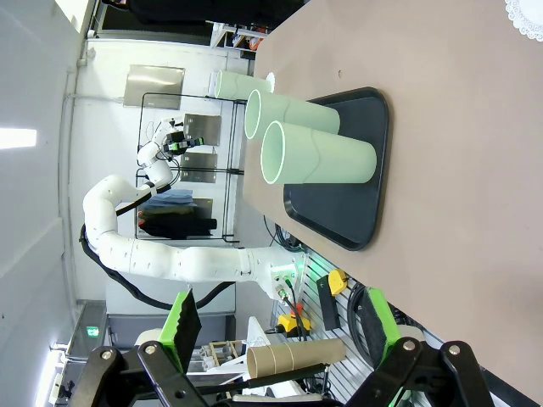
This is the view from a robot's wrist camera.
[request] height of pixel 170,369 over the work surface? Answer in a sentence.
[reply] Relative to the work surface, the height of pixel 170,369 is 30.4 cm.
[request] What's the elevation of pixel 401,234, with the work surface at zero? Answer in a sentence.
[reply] Relative to the work surface, the height of pixel 401,234 is 0.0 cm.
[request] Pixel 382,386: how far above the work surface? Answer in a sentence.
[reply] Pixel 382,386 is 24.8 cm above the work surface.
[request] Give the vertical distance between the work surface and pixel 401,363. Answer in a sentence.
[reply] Pixel 401,363 is 23.6 cm above the work surface.
